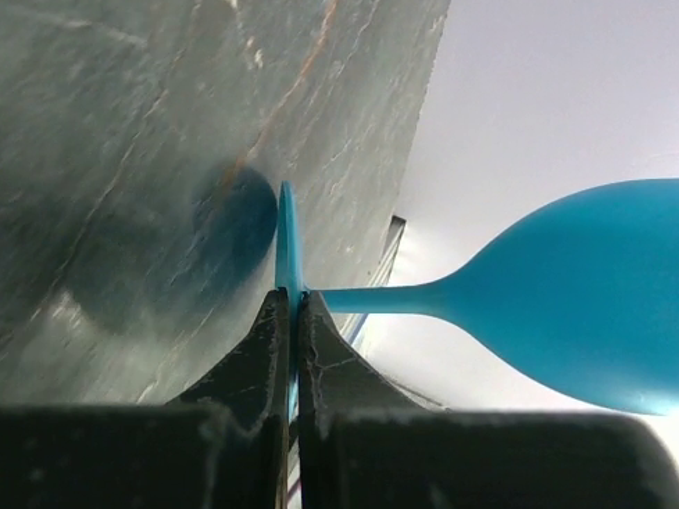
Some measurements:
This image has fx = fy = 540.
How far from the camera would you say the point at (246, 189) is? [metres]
0.159
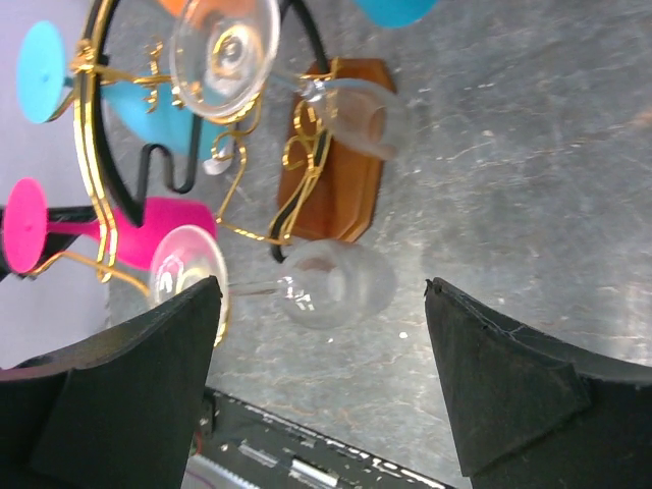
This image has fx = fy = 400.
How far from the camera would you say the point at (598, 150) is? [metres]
0.331
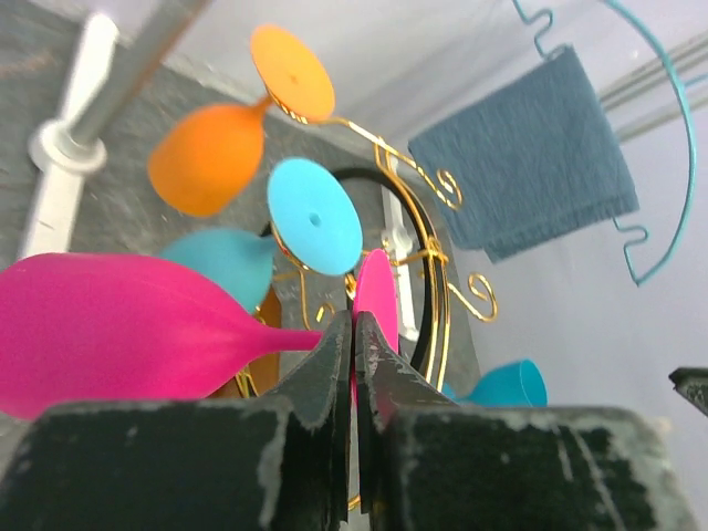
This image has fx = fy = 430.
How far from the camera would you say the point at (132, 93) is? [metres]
0.356
